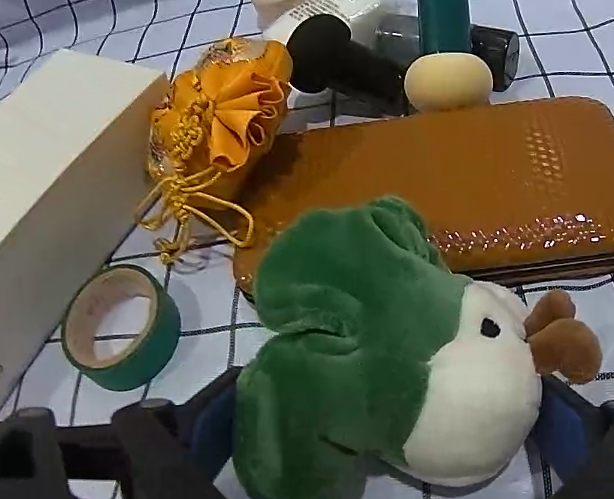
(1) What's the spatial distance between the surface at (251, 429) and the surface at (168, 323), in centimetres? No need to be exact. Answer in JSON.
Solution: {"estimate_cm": 9}
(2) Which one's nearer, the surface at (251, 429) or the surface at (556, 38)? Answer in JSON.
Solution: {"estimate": "surface at (251, 429)"}
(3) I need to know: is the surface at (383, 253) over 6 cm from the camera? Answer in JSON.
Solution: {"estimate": true}
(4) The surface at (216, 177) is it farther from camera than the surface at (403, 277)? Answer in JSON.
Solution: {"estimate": true}
